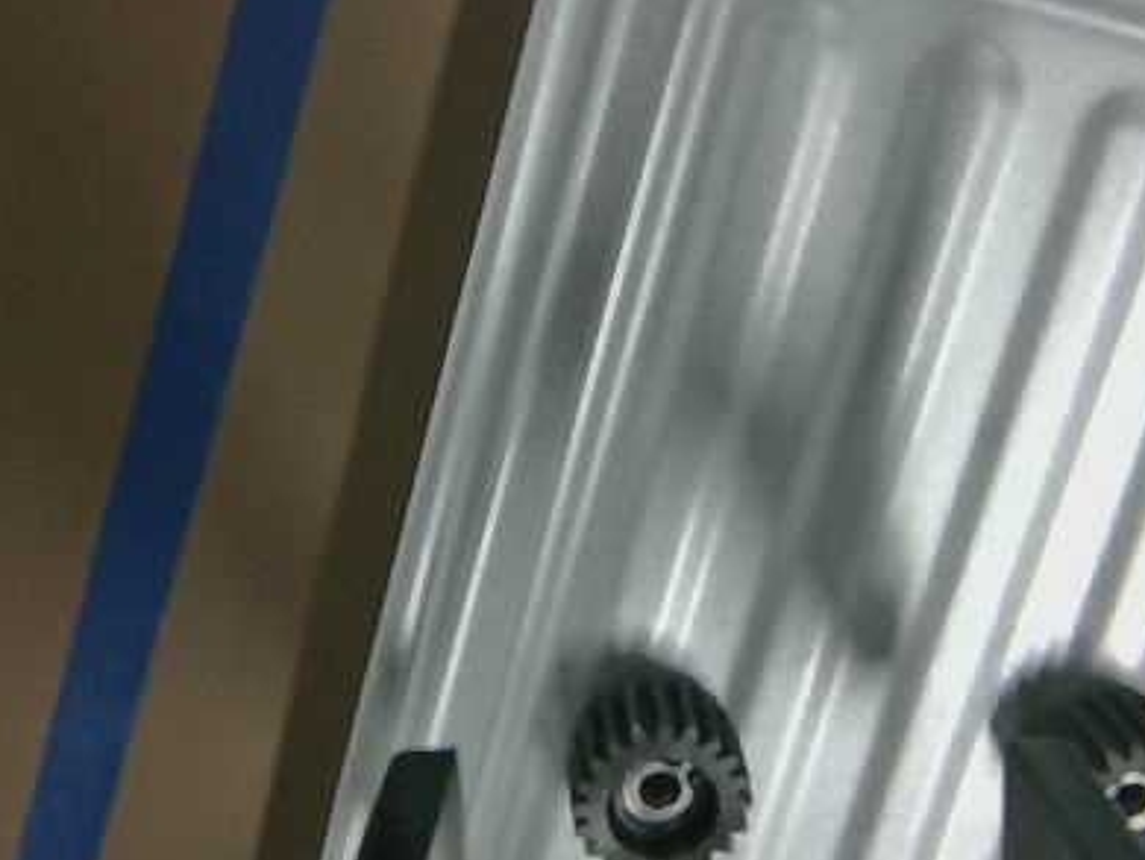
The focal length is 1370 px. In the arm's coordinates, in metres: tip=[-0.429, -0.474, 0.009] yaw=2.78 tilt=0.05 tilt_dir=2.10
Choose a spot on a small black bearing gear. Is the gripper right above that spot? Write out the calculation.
Small black bearing gear: at (659, 767)
Spot straight below the gripper: (728, 808)
Error right in the image ~ -0.008 m
Error up in the image ~ 0.004 m
Image right, in the arm's axes = (cos(yaw), sin(yaw)) = (cos(2.78), sin(2.78)) = (-0.935, 0.354)
Image up, in the arm's axes = (-sin(yaw), cos(yaw)) = (-0.354, -0.935)
Move = error right * image right + error up * image up = -0.008 * (-0.935, 0.354) + 0.004 * (-0.354, -0.935) = (0.006, -0.007) m
Goal = tip + move = (-0.429, -0.474) + (0.006, -0.007) = (-0.423, -0.481) m
Length of the move = sqrt(0.006**2 + (-0.007)**2) = 0.009 m
Lined up (within 0.02 m)? 0.009 < 0.02, so yes
